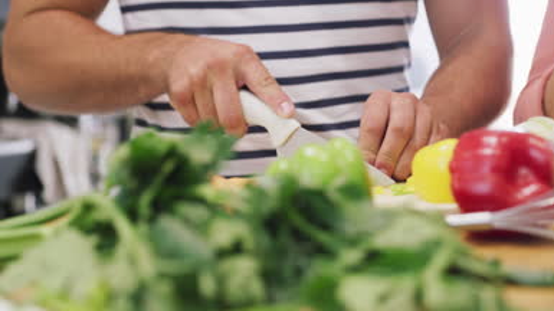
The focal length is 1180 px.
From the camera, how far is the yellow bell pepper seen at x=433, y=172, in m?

1.188

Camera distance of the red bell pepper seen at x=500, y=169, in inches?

43.9

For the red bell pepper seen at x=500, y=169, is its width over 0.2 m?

No

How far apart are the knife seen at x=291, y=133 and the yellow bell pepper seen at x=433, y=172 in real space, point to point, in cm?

20.9

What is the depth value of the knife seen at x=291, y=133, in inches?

52.3

